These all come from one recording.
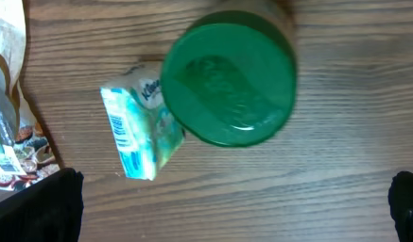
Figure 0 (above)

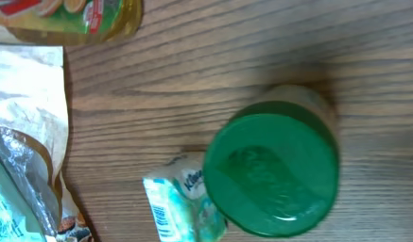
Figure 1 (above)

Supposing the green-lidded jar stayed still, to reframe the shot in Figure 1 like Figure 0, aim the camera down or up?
Down.
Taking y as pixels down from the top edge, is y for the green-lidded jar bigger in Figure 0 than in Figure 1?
No.
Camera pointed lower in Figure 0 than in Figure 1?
Yes.
